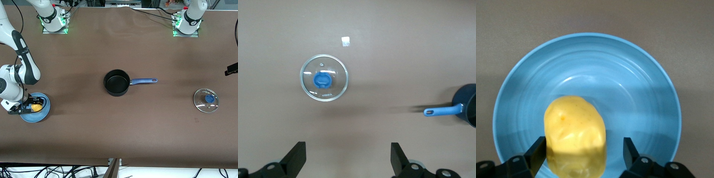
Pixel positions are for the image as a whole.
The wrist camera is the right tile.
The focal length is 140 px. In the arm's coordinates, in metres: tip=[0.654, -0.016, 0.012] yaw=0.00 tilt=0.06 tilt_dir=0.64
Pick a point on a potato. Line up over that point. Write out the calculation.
Potato: at (575, 133)
Spot straight below the gripper: (586, 141)
Error right in the picture ≈ -0.008 m
Error up in the picture ≈ 0.025 m
Picture right, in the arm's axes = (cos(yaw), sin(yaw)) = (cos(0.00), sin(0.00)) = (1.000, 0.000)
Picture up, in the arm's axes = (-sin(yaw), cos(yaw)) = (0.000, 1.000)
Move = error right × picture right + error up × picture up = -0.008 × (1.000, 0.000) + 0.025 × (0.000, 1.000) = (-0.008, 0.025) m
New position = tip + move = (0.654, -0.016) + (-0.008, 0.025) = (0.646, 0.009) m
Distance to move = √((-0.008)² + 0.025²) = 0.026 m
Lined up already (within 0.02 m)? 0.026 ≥ 0.02, so no
